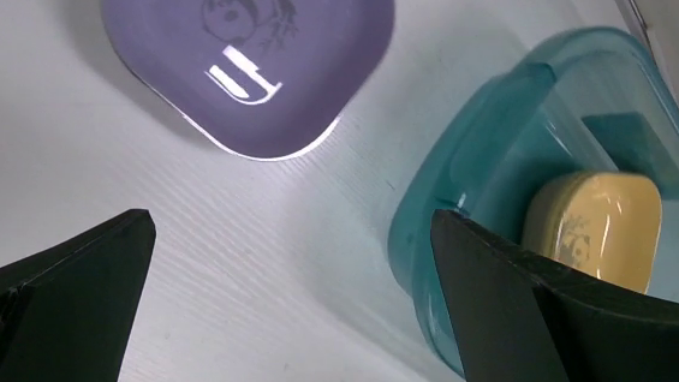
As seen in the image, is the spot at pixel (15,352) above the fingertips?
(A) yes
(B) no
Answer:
(B) no
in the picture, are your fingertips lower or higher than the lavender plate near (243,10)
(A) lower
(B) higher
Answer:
(A) lower
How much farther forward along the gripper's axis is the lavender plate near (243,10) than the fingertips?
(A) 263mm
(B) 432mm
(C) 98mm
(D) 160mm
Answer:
(D) 160mm
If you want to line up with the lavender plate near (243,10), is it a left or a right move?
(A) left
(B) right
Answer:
(A) left
